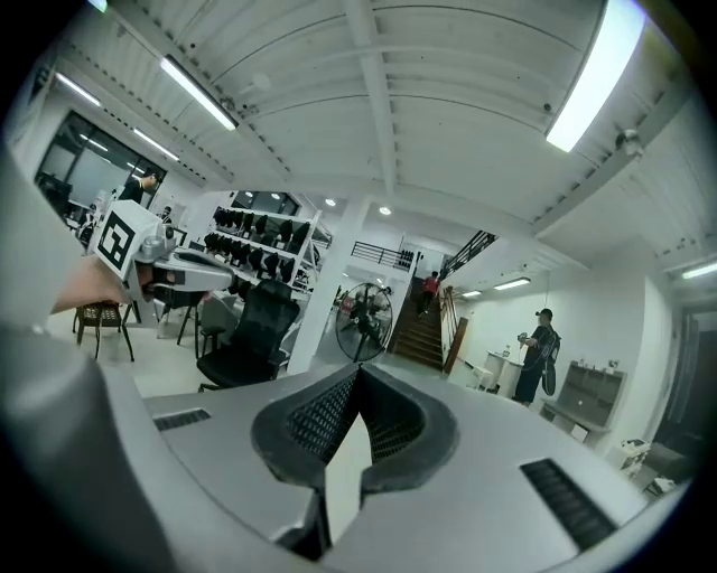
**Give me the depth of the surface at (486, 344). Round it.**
Measured from the camera, the surface at (486, 344) is 3.8 m away.

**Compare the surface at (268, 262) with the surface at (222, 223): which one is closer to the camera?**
Of the surface at (268, 262) and the surface at (222, 223), nearest the camera position is the surface at (268, 262).

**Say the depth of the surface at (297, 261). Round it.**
From where the picture was taken, the surface at (297, 261) is about 1.8 m away.

